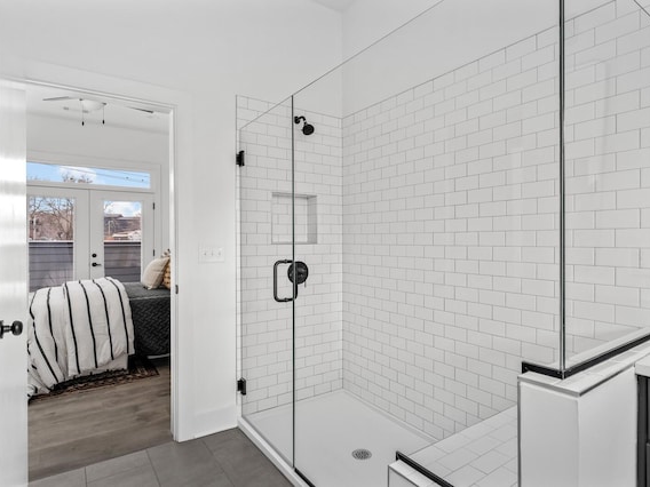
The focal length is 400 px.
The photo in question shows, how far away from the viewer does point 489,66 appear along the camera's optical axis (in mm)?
1568

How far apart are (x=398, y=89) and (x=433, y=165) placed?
0.47 meters

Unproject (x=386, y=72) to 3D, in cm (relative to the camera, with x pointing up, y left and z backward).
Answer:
(86, -31, -200)

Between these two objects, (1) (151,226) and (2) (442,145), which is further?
(1) (151,226)

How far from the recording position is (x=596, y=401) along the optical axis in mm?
947

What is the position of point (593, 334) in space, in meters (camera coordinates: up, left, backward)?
(-0.27, -0.79, -1.14)

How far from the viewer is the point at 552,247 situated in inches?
47.8

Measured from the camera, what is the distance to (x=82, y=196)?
5.72m

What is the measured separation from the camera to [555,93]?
3.75 ft

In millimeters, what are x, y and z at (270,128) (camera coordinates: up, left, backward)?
(732, 345, -2534)

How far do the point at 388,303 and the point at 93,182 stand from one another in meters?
5.42

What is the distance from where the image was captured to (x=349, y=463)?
6.11 feet

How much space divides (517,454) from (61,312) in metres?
3.56

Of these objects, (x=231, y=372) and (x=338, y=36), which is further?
(x=338, y=36)

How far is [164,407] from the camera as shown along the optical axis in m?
2.92

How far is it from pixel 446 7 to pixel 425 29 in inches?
4.8

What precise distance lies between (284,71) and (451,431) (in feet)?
8.16

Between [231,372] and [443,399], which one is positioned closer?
[443,399]

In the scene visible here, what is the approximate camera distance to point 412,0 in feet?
8.37

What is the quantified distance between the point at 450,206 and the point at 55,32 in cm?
218

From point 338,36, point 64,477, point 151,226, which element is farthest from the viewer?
point 151,226

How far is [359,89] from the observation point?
215 centimetres

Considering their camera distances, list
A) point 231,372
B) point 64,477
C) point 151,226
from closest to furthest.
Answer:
point 64,477 → point 231,372 → point 151,226
